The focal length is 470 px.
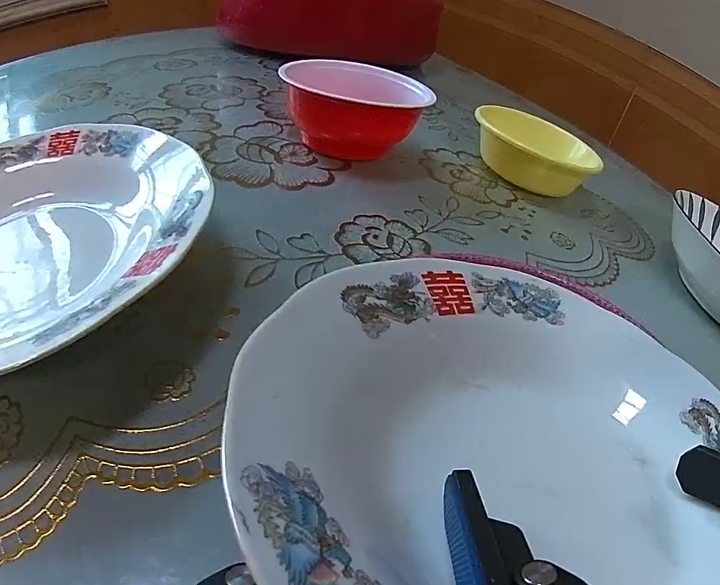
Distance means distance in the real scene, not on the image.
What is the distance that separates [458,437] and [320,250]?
132 mm

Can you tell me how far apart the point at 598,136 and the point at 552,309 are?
1278 millimetres

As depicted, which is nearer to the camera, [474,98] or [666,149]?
[474,98]

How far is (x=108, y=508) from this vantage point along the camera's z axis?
126 mm

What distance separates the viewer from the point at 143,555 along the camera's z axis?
118mm

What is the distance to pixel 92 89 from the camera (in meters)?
0.406

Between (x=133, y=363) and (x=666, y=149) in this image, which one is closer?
(x=133, y=363)

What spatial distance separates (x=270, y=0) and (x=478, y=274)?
500 millimetres

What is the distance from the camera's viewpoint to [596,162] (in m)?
0.350

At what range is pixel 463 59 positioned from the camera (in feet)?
4.944

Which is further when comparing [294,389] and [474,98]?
[474,98]

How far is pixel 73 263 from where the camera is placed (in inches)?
7.70

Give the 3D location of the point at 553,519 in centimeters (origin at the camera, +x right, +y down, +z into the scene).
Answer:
(6.5, 7.5, 13.3)

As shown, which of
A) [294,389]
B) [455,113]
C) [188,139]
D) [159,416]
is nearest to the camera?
[294,389]

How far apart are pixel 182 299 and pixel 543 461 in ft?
0.550

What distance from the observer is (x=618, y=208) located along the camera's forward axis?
401 millimetres

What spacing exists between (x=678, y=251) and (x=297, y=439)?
0.339 metres

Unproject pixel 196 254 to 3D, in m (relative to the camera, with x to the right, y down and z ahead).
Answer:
(-0.083, -0.021, 0.229)

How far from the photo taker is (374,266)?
17.3cm

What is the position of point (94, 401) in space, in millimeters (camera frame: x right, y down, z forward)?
(-103, 38, 155)

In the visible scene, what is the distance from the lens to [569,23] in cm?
113.9

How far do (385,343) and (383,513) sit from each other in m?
0.059

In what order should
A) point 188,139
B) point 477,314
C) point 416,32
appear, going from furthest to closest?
point 416,32
point 188,139
point 477,314
